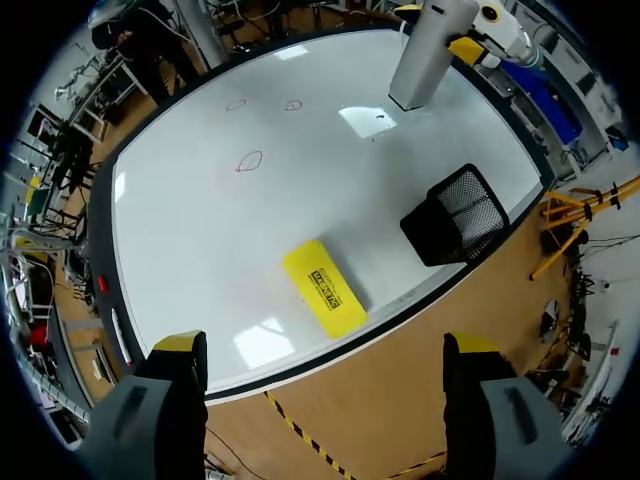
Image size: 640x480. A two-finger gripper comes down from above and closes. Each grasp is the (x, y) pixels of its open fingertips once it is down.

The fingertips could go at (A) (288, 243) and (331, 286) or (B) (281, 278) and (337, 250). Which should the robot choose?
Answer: B

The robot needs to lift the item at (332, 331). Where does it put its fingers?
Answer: [[300, 304], [350, 272]]

